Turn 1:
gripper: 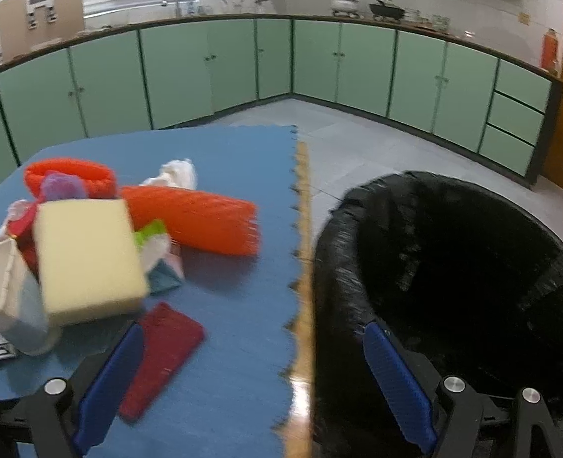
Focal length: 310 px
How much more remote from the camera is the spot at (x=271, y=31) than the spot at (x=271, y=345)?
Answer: Looks like 1831 mm.
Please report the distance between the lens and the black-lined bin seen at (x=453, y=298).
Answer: The depth is 373 mm.
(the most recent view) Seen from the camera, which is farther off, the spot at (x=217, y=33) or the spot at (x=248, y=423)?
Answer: The farther one is the spot at (x=217, y=33).
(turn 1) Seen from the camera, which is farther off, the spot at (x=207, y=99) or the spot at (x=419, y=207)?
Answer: It would be the spot at (x=207, y=99).
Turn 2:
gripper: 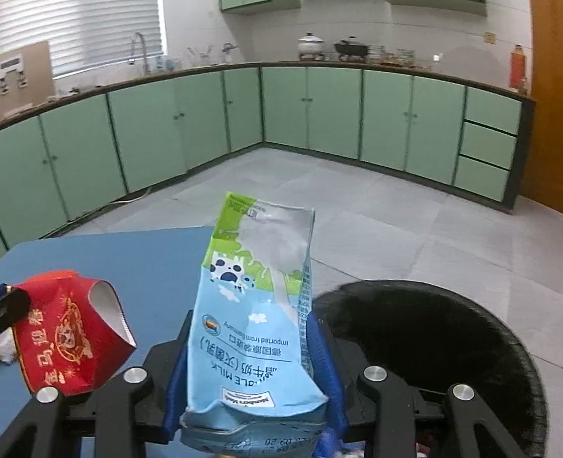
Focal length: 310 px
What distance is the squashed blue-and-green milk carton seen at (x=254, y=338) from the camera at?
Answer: Approximately 94 mm.
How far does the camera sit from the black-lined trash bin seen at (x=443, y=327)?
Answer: It's about 346 mm away.
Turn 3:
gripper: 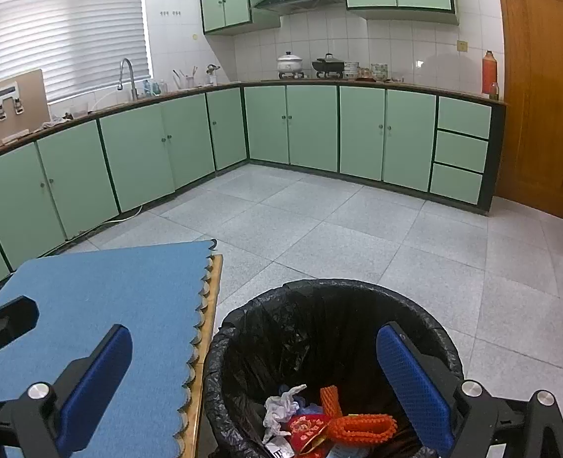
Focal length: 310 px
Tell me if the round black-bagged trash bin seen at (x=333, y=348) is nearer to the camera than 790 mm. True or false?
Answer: true
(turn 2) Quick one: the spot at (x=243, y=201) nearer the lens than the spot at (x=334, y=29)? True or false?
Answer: true
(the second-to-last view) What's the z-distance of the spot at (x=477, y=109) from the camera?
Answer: It's 1464 mm away.
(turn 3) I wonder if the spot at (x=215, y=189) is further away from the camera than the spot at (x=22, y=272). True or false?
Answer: true
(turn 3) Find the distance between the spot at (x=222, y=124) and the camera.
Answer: 2408 mm or so.
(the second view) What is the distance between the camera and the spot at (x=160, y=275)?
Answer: Roughly 417 mm.
